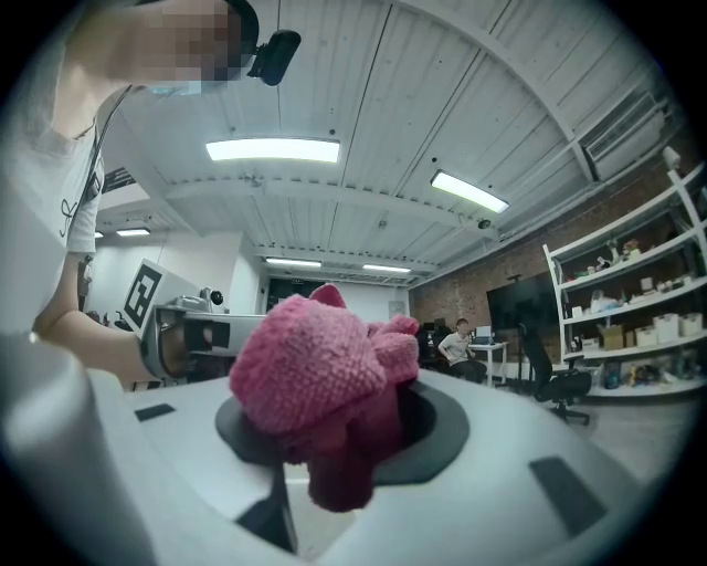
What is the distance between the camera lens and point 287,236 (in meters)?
3.362

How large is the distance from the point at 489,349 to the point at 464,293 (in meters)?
1.784

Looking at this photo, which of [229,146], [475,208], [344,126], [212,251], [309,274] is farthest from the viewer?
[309,274]

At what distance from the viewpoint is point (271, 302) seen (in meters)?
4.917

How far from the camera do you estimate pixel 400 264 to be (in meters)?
4.474

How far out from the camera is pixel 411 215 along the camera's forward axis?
91.94 inches

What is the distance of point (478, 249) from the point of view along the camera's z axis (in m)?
3.265

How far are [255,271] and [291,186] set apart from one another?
2763mm

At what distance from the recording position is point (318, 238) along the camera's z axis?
3.487 m

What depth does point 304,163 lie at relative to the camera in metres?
1.721

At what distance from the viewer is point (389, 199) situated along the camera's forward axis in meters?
2.239

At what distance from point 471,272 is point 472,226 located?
146.6 centimetres

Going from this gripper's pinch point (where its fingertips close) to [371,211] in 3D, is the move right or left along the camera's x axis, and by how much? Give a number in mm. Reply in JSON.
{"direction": "right", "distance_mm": 374}

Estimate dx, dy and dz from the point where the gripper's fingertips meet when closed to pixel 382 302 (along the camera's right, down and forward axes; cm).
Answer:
(103.1, 57.6, 499.4)

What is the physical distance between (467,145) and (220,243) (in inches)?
168.70

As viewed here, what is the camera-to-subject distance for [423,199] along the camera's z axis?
2.278m

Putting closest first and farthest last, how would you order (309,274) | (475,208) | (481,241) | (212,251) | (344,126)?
(344,126) → (475,208) → (212,251) → (481,241) → (309,274)

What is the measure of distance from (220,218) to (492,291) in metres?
5.281

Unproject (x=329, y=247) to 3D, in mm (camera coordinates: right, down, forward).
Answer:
(-474, -829, 3869)

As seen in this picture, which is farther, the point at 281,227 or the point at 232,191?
the point at 281,227

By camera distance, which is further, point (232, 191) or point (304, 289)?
point (304, 289)

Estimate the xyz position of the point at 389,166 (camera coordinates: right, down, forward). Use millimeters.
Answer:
(484, -1415, 1772)

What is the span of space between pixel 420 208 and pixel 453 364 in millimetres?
2585

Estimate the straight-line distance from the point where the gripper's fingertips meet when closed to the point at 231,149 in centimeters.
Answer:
186.5

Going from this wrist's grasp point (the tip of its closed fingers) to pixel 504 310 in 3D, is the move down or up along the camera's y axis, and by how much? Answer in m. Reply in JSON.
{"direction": "down", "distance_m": 0.432}

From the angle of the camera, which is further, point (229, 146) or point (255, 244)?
point (255, 244)

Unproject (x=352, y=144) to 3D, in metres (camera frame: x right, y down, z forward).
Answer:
(0.034, -1.492, 1.503)
